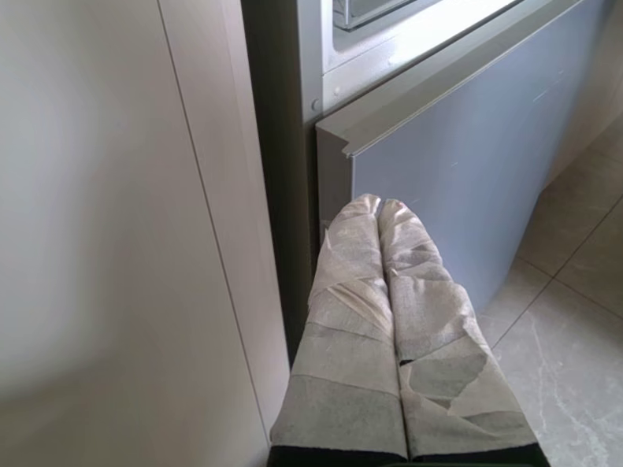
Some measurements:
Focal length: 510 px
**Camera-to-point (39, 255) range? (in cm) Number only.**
37.1

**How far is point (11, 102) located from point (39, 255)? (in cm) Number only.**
11.5

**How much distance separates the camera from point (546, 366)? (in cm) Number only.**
116.7

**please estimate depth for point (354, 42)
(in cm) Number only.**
48.1

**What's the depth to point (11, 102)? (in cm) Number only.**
30.3

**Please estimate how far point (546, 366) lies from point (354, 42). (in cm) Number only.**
98.5

